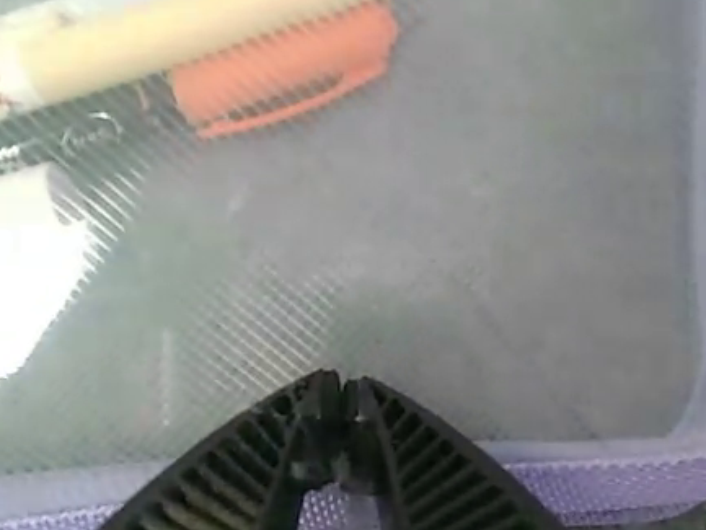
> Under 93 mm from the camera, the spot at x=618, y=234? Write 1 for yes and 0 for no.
0
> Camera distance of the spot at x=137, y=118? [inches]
around 5.6 in
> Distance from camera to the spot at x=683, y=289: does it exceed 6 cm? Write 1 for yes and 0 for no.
1
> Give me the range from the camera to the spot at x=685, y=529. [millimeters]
around 131 mm
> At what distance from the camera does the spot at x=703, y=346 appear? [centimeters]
around 13.6 cm
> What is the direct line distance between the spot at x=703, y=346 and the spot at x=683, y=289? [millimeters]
around 11 mm
